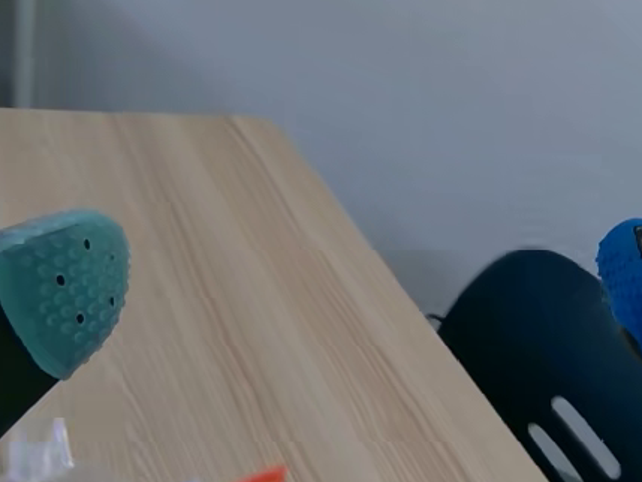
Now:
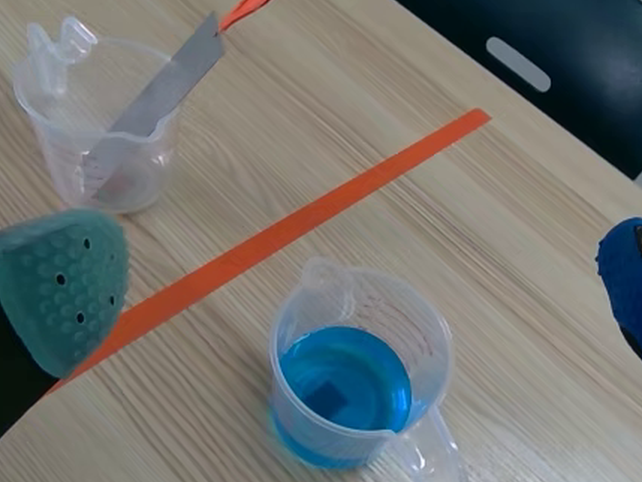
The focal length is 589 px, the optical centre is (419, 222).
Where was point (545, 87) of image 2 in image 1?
[612, 472]
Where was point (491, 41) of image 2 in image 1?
[557, 400]
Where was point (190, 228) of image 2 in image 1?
out of view
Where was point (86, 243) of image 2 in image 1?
on the gripper
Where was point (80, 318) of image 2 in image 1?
on the gripper
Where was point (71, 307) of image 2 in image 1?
on the gripper
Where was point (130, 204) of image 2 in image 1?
out of view
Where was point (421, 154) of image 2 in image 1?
out of view
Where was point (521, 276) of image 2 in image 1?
out of view
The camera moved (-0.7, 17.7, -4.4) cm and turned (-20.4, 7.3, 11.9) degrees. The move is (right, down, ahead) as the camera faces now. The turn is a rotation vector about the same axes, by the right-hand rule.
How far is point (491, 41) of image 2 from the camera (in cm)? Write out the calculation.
Match in image 1: (557, 400)
Lens distortion: small
Without the rotation = (557, 400) rotated by (20.4, -7.3, -11.9) degrees = (487, 162)
Disparity in y = 162 − 41 = 121 px
Pixels from centre = 162 − 222 = -60 px
Depth = (focal length × move down − pixels from centre × move ahead) ÷ disparity = (589 × 17.7 − (-60) × (-4.4)) ÷ 121 = (10425.3 − 264) ÷ 121 = 10161.3 ÷ 121 = 84.0 cm
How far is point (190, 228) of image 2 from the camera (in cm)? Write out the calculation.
Match in image 1: out of view, so can't triangulate
Estimated depth ≈ 40.8 cm
